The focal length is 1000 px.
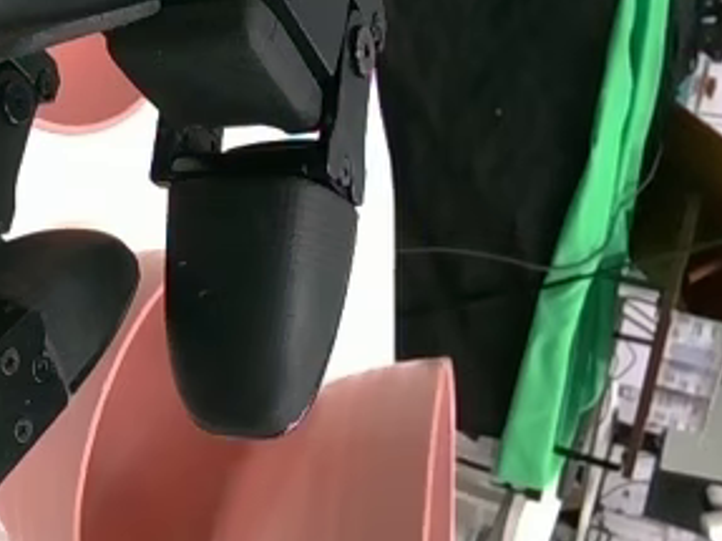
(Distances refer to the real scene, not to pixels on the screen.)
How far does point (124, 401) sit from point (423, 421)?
0.113 m

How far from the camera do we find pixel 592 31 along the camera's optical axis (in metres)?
0.859

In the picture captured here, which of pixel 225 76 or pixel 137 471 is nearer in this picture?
pixel 225 76

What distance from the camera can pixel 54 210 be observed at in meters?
0.320

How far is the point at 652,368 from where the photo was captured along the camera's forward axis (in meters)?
1.095

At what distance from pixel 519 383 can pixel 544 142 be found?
1.002 ft

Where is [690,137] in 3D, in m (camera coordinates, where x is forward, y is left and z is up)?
(1.284, -0.404, 0.167)

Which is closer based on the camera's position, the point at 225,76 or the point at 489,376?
the point at 225,76

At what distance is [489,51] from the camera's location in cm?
88.9

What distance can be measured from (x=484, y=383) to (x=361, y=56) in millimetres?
1030

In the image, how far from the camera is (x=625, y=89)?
0.899m

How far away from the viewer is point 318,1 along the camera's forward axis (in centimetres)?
12.3

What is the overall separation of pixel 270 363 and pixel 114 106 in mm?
118

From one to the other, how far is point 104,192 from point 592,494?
10.673ft

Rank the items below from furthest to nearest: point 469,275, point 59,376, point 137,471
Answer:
point 469,275
point 137,471
point 59,376

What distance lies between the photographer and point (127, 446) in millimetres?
319

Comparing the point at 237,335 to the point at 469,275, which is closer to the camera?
the point at 237,335

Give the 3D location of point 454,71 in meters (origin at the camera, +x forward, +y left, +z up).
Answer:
(0.908, -0.082, 0.179)

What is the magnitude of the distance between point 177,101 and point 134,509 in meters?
0.221

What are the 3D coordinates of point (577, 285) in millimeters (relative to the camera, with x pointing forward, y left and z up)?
(1030, -213, -14)

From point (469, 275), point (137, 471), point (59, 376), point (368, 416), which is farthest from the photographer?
point (469, 275)

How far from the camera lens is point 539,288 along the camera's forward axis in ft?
3.412

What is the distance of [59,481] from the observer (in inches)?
9.66
